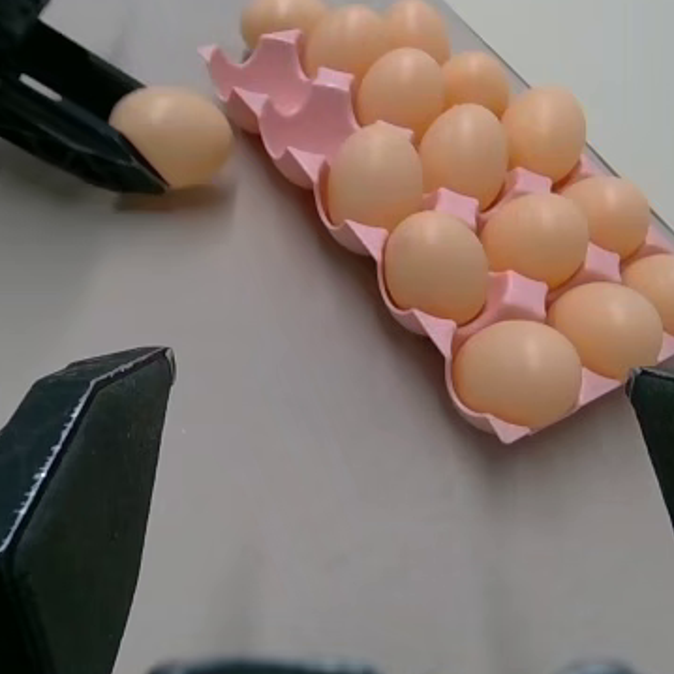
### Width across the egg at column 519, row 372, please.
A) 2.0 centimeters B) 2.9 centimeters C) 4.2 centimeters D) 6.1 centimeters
C

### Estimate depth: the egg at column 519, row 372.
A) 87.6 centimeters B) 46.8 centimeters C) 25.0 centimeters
C

